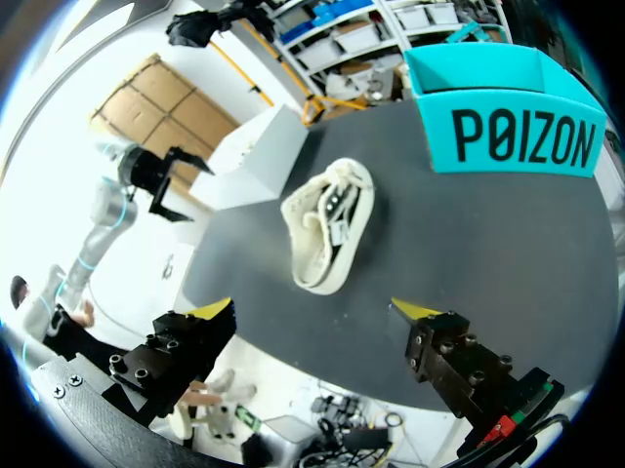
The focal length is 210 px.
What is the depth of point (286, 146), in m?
0.569
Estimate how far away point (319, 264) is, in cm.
32.7
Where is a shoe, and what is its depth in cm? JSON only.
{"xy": [327, 223], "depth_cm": 29.4}
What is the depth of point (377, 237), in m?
0.327
